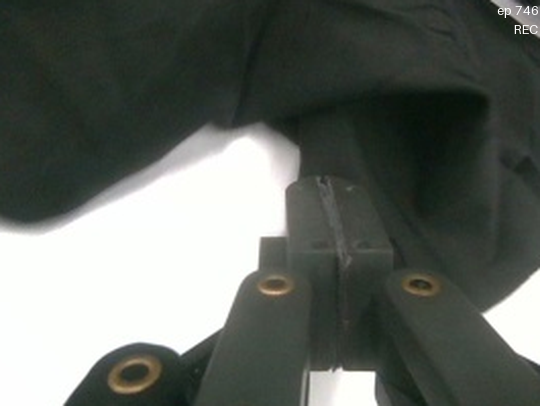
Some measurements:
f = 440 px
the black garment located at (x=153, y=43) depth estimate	122mm
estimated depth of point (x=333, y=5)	163mm
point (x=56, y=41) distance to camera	115mm
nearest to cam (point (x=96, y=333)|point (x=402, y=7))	point (x=96, y=333)
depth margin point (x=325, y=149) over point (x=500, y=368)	88mm
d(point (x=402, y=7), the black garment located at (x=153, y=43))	110mm
